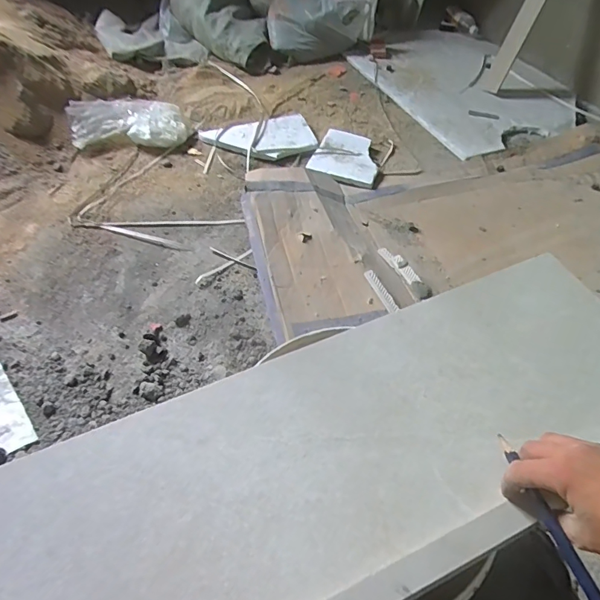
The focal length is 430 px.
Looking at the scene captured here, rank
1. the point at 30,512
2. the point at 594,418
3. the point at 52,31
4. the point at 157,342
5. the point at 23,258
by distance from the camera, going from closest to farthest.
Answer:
the point at 30,512 → the point at 594,418 → the point at 157,342 → the point at 23,258 → the point at 52,31

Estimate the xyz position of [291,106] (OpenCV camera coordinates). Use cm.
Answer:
(-2.9, -64.3, 144.0)

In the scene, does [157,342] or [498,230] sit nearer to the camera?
[157,342]

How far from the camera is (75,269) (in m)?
1.027

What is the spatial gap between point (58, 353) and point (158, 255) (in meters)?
0.311

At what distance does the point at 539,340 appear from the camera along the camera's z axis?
514 mm

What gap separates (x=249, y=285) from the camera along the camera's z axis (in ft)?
3.423

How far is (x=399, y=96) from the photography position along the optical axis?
4.847 feet

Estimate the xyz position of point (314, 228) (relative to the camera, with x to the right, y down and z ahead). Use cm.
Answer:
(3.4, -17.3, 104.7)

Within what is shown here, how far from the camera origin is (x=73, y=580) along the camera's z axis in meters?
0.372

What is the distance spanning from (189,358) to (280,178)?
19.77 inches

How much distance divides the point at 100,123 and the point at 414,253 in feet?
3.092

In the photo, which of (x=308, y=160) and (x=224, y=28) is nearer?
(x=308, y=160)

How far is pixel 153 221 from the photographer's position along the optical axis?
44.98 inches

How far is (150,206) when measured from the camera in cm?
116.5

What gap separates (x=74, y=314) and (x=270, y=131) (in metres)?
0.767

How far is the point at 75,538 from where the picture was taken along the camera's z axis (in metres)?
0.392

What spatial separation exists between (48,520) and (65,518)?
0.050 ft

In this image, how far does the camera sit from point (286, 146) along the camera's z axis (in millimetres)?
1287

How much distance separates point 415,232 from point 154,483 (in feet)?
3.024

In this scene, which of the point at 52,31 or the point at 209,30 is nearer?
the point at 52,31

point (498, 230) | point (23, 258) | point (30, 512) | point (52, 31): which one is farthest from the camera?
point (52, 31)

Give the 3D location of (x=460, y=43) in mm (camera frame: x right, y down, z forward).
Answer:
(639, -1021, 1720)
